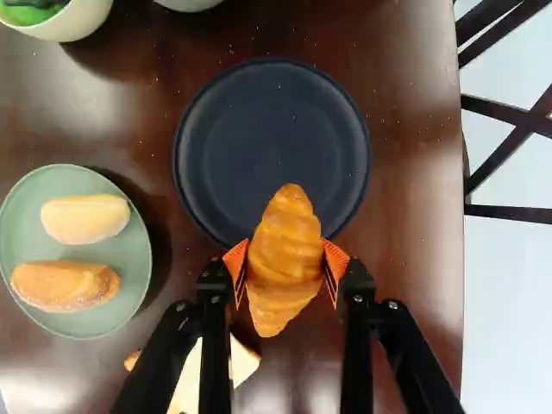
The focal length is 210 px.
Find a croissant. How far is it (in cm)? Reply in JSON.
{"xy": [285, 254], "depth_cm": 15.2}
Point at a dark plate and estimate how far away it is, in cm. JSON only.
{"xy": [272, 122], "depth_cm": 27.2}
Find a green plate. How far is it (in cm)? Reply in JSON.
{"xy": [125, 252], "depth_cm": 29.6}
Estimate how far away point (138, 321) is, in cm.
31.1
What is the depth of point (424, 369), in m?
0.087
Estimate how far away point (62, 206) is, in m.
0.241
